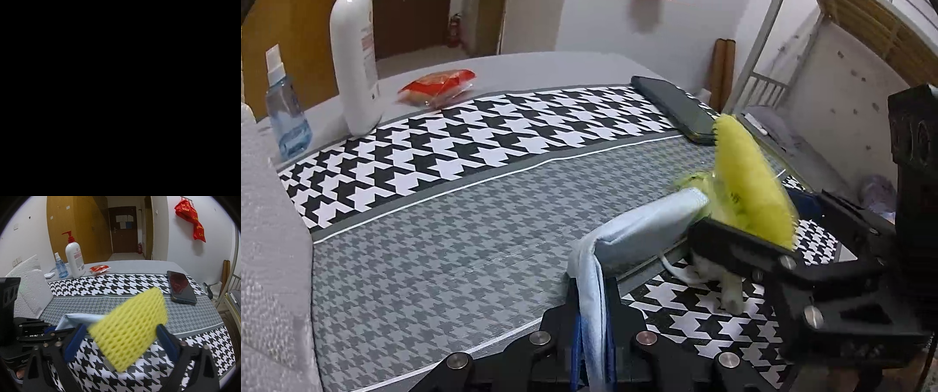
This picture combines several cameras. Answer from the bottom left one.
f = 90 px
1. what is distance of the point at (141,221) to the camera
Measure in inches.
roughly 95.2 inches
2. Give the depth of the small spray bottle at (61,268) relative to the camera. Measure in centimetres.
roughly 35.0 centimetres
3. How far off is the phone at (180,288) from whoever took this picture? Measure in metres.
roughly 0.221 metres
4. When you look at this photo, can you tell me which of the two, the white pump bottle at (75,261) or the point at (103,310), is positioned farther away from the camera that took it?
the white pump bottle at (75,261)
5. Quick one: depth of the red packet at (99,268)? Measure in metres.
roughly 0.327 metres
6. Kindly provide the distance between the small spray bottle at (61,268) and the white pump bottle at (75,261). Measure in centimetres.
roughly 11.8 centimetres
